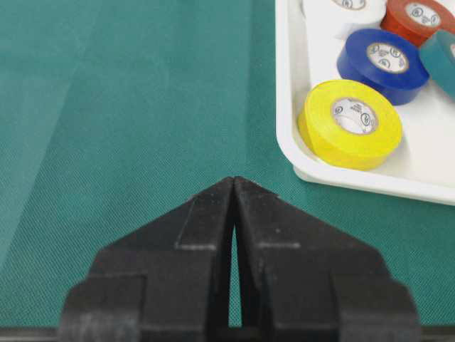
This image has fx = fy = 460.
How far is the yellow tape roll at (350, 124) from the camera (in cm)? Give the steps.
Physical span ≈ 6.4 cm
Edge pixels: (305, 103), (395, 148)
Span in the image = √((395 − 305)² + (148 − 103)²) = 101 px
Depth = focal length × physical span / span in the image = 460 × 6.4 / 101 = 29.1 cm
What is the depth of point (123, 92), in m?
0.319
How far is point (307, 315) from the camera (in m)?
0.075
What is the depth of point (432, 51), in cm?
34.4
